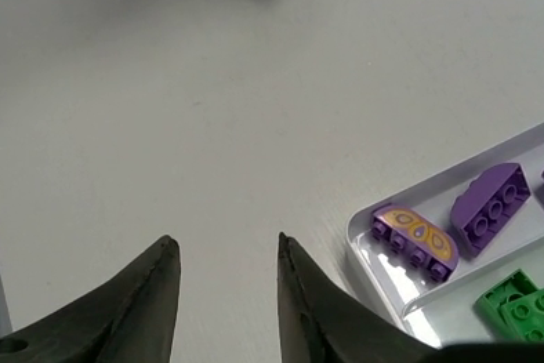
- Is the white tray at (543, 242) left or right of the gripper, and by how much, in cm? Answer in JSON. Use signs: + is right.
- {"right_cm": 20.2}
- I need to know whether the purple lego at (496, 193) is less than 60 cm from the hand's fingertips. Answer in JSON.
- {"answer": true}
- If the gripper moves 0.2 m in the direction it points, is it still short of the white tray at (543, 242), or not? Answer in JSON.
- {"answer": false}
